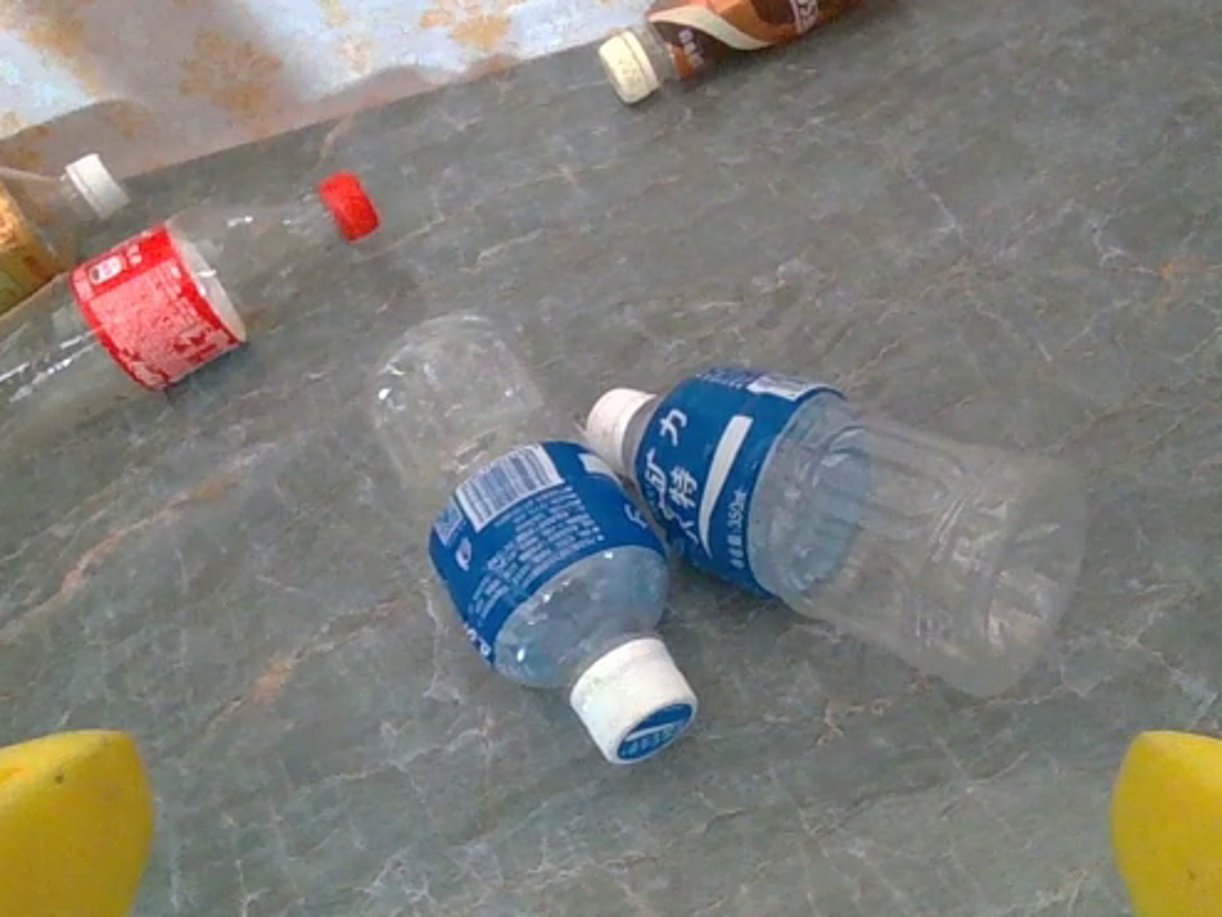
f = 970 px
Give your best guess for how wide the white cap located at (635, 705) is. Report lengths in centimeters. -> 2.9
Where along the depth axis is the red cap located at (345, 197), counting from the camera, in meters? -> 0.432
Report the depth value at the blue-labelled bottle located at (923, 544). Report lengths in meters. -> 0.238
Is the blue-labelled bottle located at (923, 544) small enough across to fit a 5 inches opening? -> yes
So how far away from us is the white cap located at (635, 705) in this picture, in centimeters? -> 25.9
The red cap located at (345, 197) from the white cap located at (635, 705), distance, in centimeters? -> 27.7
